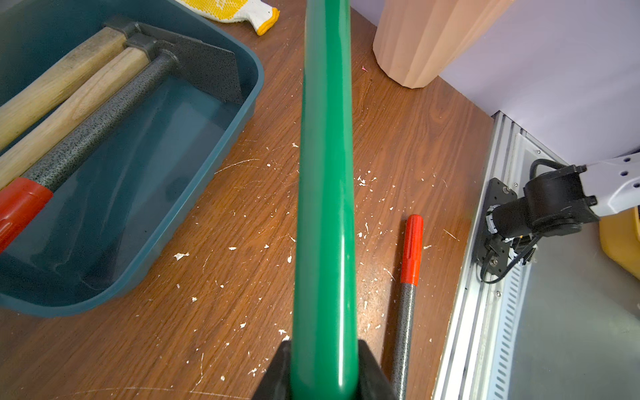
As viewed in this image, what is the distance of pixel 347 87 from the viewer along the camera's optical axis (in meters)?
0.08

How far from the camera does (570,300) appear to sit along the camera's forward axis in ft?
1.50

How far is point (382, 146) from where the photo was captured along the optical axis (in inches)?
16.68

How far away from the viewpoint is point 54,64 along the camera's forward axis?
24.4cm

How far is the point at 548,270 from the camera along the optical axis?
461mm

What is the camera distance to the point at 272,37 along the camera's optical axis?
42.4 centimetres

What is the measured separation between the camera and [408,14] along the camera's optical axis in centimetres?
38.0

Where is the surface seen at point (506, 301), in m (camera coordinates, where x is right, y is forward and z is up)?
(0.339, 0.408, -0.141)

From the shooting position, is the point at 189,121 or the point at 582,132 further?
the point at 582,132

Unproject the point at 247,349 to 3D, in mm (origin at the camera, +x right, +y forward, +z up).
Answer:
(-88, 272, -148)

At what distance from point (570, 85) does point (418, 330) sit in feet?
1.91

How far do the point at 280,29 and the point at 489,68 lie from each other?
46.6cm

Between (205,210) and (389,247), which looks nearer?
(205,210)

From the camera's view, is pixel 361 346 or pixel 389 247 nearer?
pixel 361 346

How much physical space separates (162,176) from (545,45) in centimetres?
72.2

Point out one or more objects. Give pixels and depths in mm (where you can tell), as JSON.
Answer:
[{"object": "green hoe", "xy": [326, 172]}, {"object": "storage box", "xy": [139, 208], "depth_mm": 279}]

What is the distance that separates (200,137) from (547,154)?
803mm

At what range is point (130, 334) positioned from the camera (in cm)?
24.4
